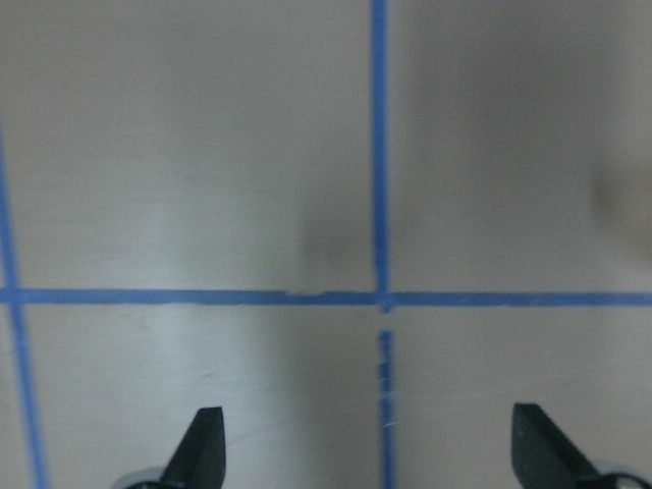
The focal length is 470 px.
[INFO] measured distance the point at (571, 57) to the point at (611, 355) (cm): 20.7
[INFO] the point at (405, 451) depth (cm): 33.4
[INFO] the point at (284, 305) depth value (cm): 31.4
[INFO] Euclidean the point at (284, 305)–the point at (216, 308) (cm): 4.5
